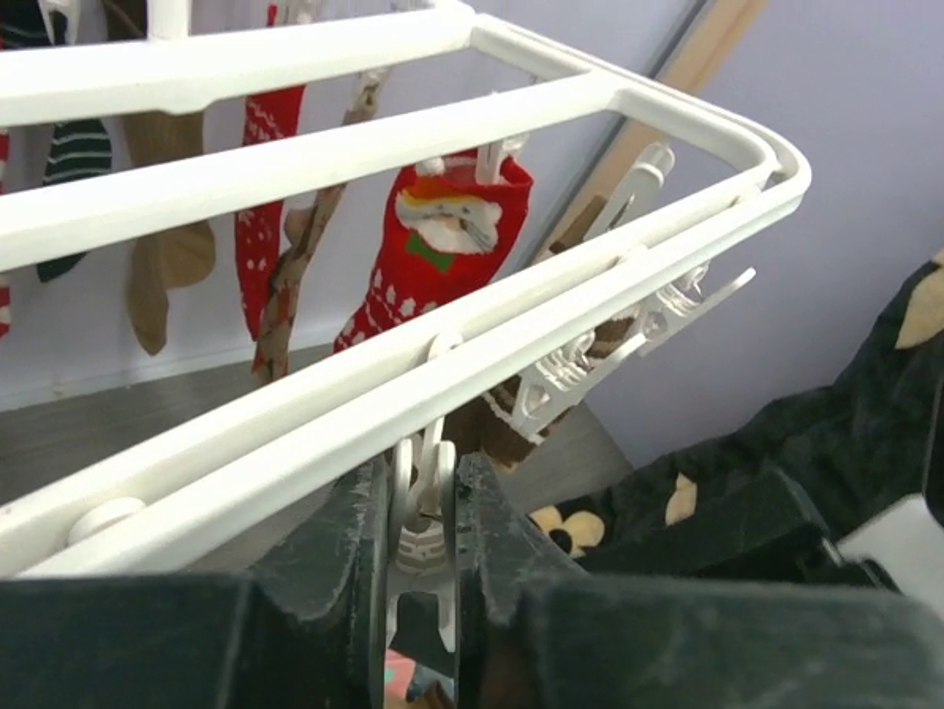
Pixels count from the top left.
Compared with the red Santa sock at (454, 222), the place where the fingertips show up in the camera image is lower.
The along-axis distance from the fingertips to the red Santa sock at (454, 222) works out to 22.3 cm.
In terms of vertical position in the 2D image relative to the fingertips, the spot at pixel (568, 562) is further down.
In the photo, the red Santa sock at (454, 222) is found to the right of the gripper.
